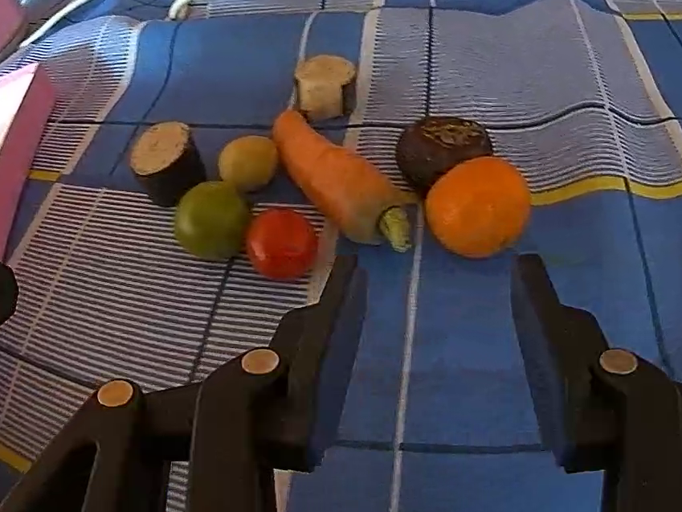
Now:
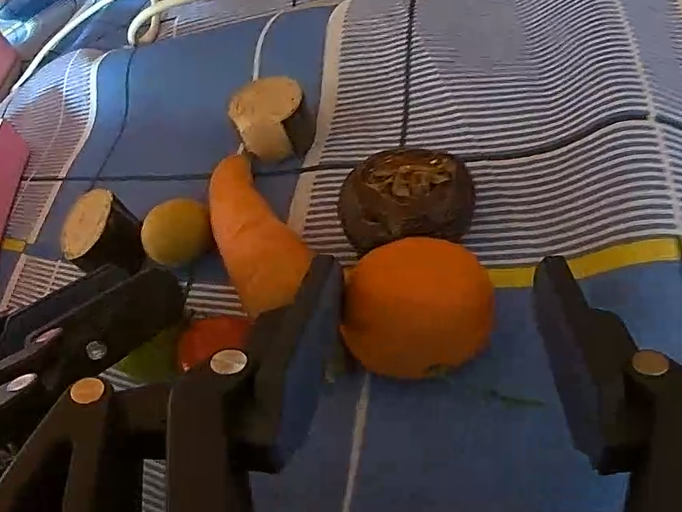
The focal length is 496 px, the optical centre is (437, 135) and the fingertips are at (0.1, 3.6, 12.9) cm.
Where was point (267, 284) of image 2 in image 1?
[354, 186]
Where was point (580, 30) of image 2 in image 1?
[557, 50]
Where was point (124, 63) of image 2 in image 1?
[169, 31]
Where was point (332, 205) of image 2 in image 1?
[379, 150]
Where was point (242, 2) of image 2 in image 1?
out of view
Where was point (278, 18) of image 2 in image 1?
[317, 15]
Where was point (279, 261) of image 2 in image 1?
[362, 176]
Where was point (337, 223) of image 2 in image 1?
[390, 162]
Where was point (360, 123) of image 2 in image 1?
[392, 98]
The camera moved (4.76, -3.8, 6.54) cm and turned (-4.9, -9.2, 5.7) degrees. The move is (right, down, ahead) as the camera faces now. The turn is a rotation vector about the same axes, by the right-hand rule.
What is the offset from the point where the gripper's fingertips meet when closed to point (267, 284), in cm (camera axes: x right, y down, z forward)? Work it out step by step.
Same point in image 1: (354, 186)
Lens distortion: significant, but it mostly cancels in the depth
Without the rotation = (354, 186) rotated by (4.9, 9.2, -5.7) degrees = (438, 147)
Disparity in x = 438 - 267 = 171 px
Pixels from centre = 438 - 437 = 1 px
Depth = (focal length × move right - pixels from centre × move ahead) / disparity = (496 × 4.76 - 1 × 6.54) / 171 = (2360.96 - 6.54) / 171 = 2354.42 / 171 = 13.8 cm
Right of the camera ≈ -5.1 cm
Down from the camera ≈ 4.4 cm
Offset = (right, down, depth) - fingertips = (-5.1, 4.4, 13.8) - (0.1, 3.6, 12.9) = (-5.2, 0.8, 0.9) cm
Is that point where the fingertips would close? no
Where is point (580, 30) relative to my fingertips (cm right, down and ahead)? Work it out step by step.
Same point in image 1: (557, 50)
Lens distortion: small
Without the rotation = (557, 50) rotated by (4.9, 9.2, -5.7) degrees = (637, -17)
Disparity in x = 637 - 580 = 57 px
Pixels from centre = 637 - 437 = 200 px
Depth = (focal length × move right - pixels from centre × move ahead) / disparity = (496 × 4.76 - 200 × 6.54) / 57 = (2360.96 - 1308) / 57 = 1052.96 / 57 = 18.5 cm
Right of the camera ≈ 5.6 cm
Down from the camera ≈ -4.1 cm
Offset = (right, down, depth) - fingertips = (5.6, -4.1, 18.5) - (0.1, 3.6, 12.9) = (5.5, -7.7, 5.6) cm
Is that point where the fingertips would close? no
